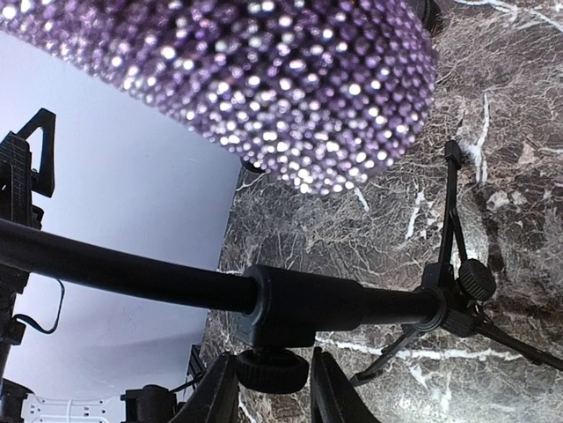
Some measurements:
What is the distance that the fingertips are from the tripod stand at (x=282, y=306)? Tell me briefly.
Something like 0.031 meters.
